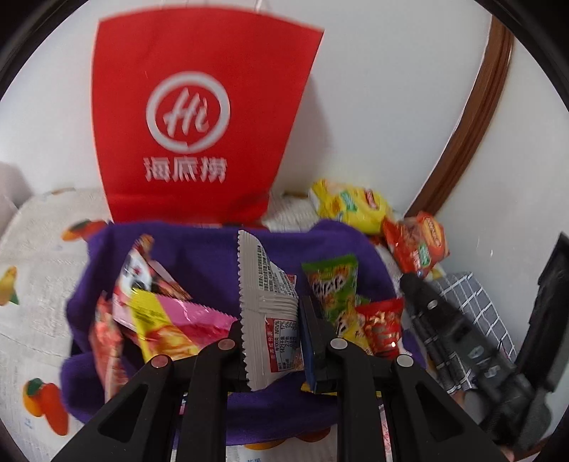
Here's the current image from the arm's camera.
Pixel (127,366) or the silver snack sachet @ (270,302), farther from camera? pixel (127,366)
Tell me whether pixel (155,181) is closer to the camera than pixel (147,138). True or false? false
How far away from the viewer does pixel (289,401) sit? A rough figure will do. 16 centimeters
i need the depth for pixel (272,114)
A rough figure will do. 19 centimeters
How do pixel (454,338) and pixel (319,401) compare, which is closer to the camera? pixel (454,338)
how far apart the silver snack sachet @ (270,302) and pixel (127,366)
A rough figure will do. 15 centimeters
